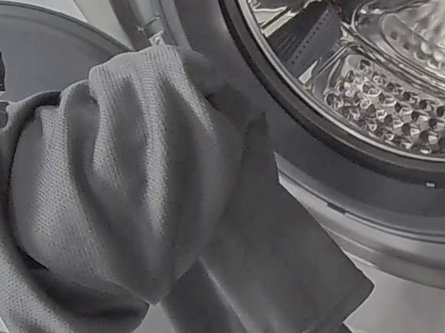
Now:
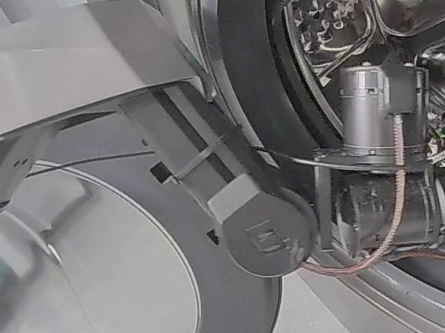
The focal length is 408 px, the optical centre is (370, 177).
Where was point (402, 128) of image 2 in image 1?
moved
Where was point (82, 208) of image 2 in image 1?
hidden
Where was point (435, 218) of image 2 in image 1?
moved
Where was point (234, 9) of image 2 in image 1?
out of view
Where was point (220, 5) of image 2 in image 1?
out of view
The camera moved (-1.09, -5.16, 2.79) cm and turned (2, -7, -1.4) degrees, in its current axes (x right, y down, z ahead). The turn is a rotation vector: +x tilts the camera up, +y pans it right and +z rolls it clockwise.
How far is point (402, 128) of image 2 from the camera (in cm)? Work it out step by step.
In image 1: it moved, so can't triangulate
Depth by eye: about 23.8 cm
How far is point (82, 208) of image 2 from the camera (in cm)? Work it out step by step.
In image 1: hidden, so can't triangulate
Depth by eye: about 31.6 cm
